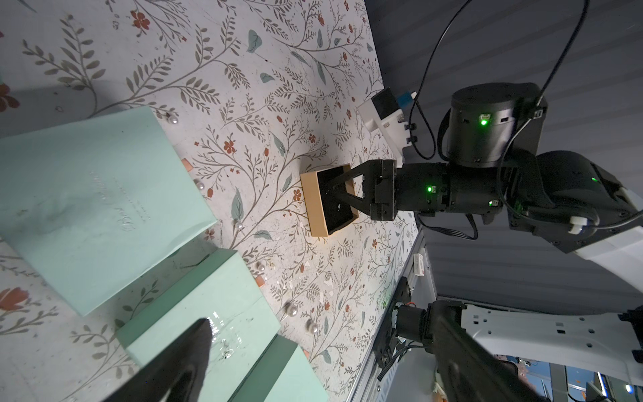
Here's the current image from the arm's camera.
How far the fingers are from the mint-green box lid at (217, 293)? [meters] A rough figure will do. 0.12
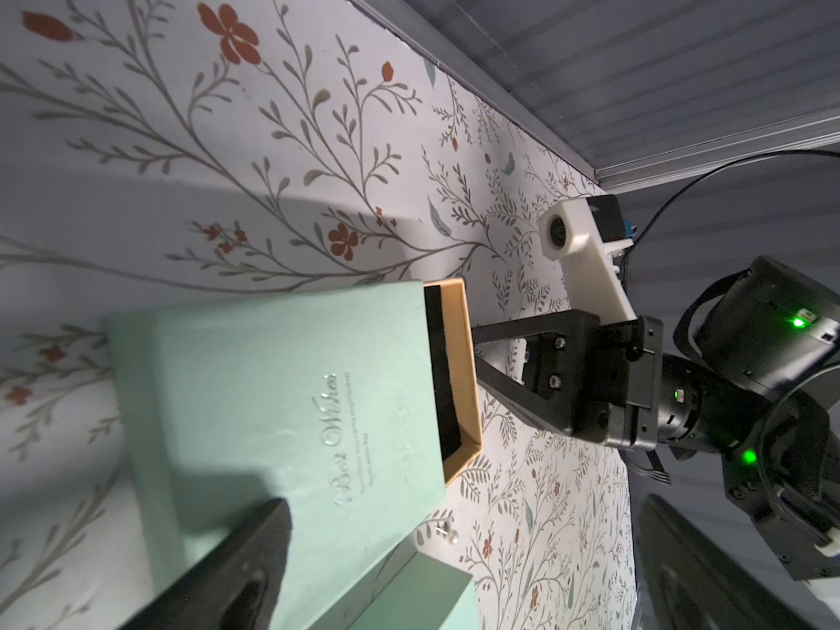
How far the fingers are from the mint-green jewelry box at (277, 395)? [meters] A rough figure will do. 0.06
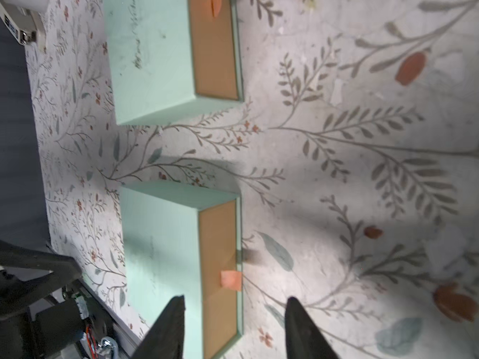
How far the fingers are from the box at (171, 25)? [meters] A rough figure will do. 0.13
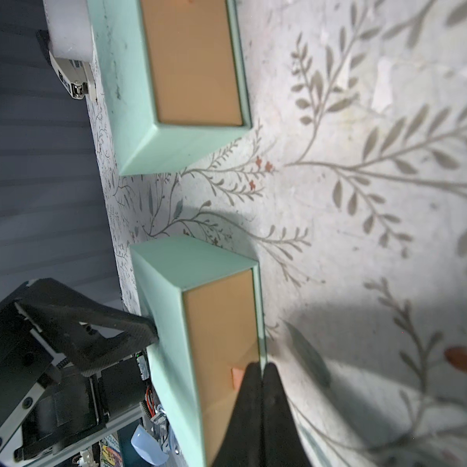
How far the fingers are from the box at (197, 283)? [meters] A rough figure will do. 0.04
